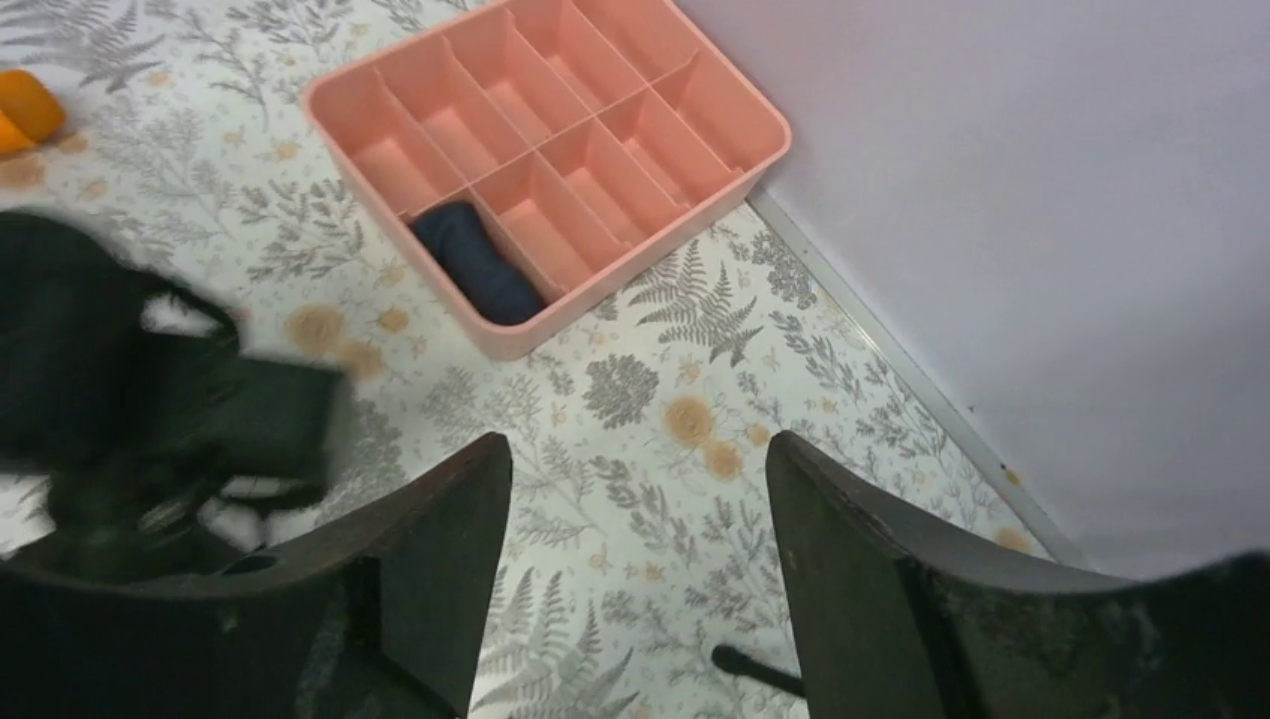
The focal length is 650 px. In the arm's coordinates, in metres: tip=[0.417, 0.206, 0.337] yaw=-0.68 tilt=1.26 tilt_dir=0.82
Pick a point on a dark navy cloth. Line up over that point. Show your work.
Dark navy cloth: pixel (447, 228)
Going straight down, the gripper lands at: (539, 565)
Error right in the picture ≈ -0.081 m
Error up in the picture ≈ 0.219 m
Picture right, in the arm's axes = (cos(yaw), sin(yaw)) = (cos(-0.68), sin(-0.68)) = (0.778, -0.629)
Picture up, in the arm's axes = (-sin(yaw), cos(yaw)) = (0.629, 0.778)
Move = error right × picture right + error up × picture up = -0.081 × (0.778, -0.629) + 0.219 × (0.629, 0.778) = (0.075, 0.221) m
Target = tip + move = (0.417, 0.206) + (0.075, 0.221) = (0.492, 0.427) m
Length of the move = √(0.075² + 0.221²) = 0.233 m
Lined up to begin with (within 0.02 m)? 0.233 ≥ 0.02, so no
